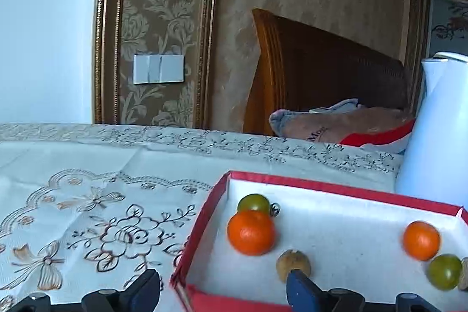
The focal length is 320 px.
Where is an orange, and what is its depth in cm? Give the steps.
Location: (251, 234)
Edge pixels: (227, 232), (276, 232)
Apparent size = 276 − 227 = 49 px
Real size ≈ 4.2 cm
Depth = focal length × real size ÷ apparent size = 320 × 4.2 ÷ 49 = 27.4 cm
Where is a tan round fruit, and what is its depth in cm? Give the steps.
Location: (291, 260)
Edge pixels: (276, 269), (309, 260)
Apparent size = √((309 − 276)² + (269 − 260)²) = 34 px
Real size ≈ 2.7 cm
Depth = focal length × real size ÷ apparent size = 320 × 2.7 ÷ 34 = 25.4 cm
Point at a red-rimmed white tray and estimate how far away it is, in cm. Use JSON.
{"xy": [348, 230], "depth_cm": 32.7}
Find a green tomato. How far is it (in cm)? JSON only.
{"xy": [444, 268], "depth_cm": 23.2}
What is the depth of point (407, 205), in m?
0.344
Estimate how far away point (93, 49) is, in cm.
75.9
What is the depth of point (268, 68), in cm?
114.6
